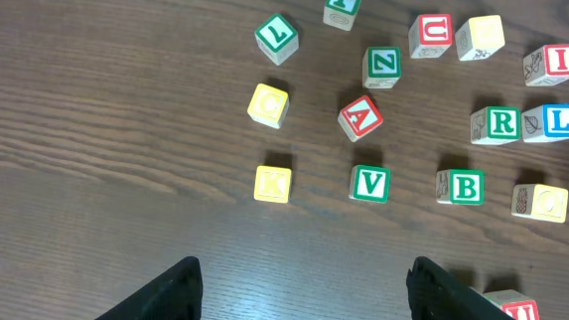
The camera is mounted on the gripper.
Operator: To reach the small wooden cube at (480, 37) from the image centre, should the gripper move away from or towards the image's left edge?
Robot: away from
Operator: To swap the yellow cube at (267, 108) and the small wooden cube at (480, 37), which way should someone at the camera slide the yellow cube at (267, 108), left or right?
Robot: right
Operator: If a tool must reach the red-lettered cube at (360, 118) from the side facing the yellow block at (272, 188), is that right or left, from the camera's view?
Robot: left
